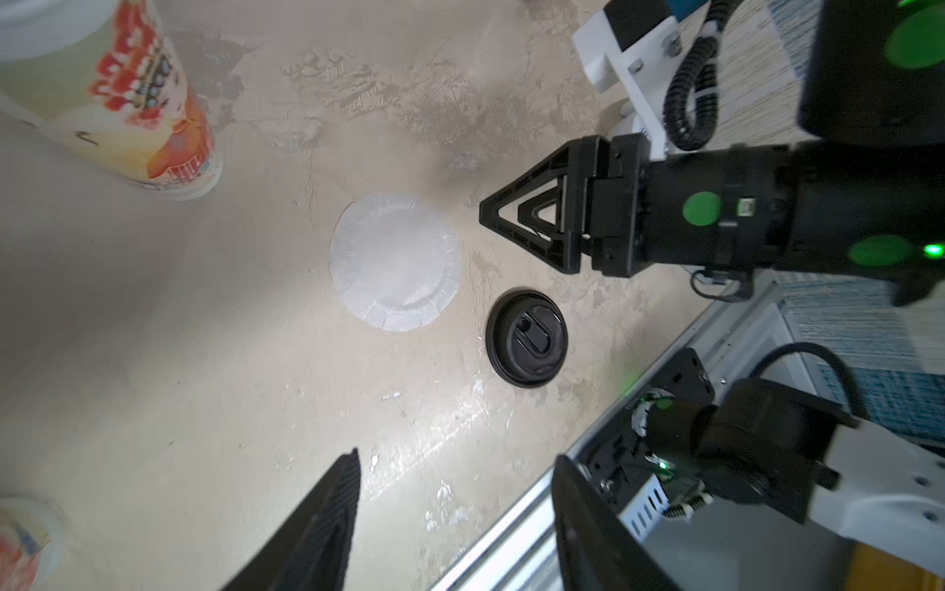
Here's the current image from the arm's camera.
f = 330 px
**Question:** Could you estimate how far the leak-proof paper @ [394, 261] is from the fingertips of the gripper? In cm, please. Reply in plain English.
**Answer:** Measured from the fingertips, the leak-proof paper @ [394, 261] is 21.4 cm away.

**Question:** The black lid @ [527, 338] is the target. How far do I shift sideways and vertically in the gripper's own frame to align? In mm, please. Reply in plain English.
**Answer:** To center the black lid @ [527, 338] on the tool axis, the gripper moves 68 mm to the right and 95 mm down.

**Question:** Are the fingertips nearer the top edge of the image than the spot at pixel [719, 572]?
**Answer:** Yes.

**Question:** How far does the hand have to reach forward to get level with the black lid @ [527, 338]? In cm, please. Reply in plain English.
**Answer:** The axial distance from the jaws to the black lid @ [527, 338] is 19.8 cm.

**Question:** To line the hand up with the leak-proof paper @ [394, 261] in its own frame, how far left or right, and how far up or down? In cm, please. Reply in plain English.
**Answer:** To line the gripper up with the leak-proof paper @ [394, 261] in its own frame, it should move 5.4 cm to the left and 2.4 cm down.

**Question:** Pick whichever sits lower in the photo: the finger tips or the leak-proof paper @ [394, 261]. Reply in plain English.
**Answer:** The finger tips are lower in the photo.

